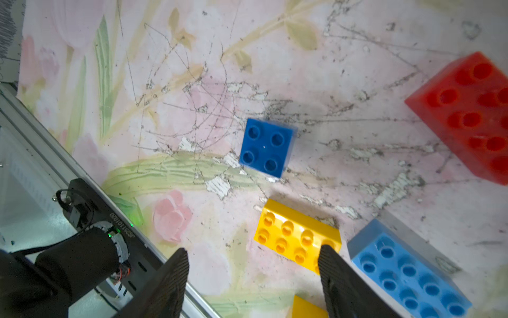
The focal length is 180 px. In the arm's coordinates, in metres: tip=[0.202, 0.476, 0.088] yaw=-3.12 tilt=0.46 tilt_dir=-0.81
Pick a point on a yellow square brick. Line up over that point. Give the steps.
Yellow square brick: pixel (288, 231)
Spot straight below the gripper: (273, 213)
Gap right in the image ~ 0.013 m
Gap up in the image ~ -0.011 m
Image right, in the arm's axes = (cos(yaw), sin(yaw)) = (cos(-3.12), sin(-3.12)) = (-1.000, -0.022)
Image up, in the arm's axes = (-sin(yaw), cos(yaw)) = (0.022, -1.000)
Move = gap right * image right + gap up * image up = 0.013 * (-1.000, -0.022) + (-0.011) * (0.022, -1.000) = (-0.013, 0.011) m
Goal = tip + move = (0.202, 0.476) + (-0.013, 0.011) = (0.189, 0.487) m
Length of the move = sqrt((-0.013)**2 + 0.011**2) = 0.017 m
Lined up before the move (within 0.02 m)? 0.017 < 0.02, so yes
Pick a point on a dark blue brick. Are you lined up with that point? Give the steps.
Dark blue brick: pixel (268, 139)
Spot straight below the gripper: (273, 213)
Gap right in the image ~ 0.000 m
Gap up in the image ~ 0.057 m
Image right, in the arm's axes = (cos(yaw), sin(yaw)) = (cos(-3.12), sin(-3.12)) = (-1.000, -0.022)
Image up, in the arm's axes = (-sin(yaw), cos(yaw)) = (0.022, -1.000)
Move = gap right * image right + gap up * image up = 0.000 * (-1.000, -0.022) + 0.057 * (0.022, -1.000) = (0.001, -0.057) m
Goal = tip + move = (0.202, 0.476) + (0.001, -0.057) = (0.203, 0.419) m
Length of the move = sqrt(0.001**2 + (-0.057)**2) = 0.057 m
Lined up (within 0.02 m)? 0.057 >= 0.02, so no
